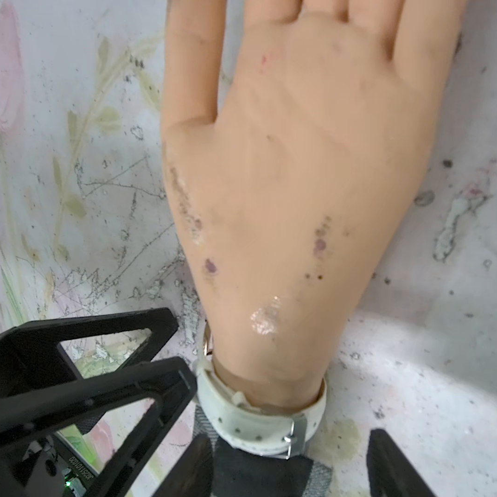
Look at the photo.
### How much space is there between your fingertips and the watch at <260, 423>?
Roughly 16 mm.

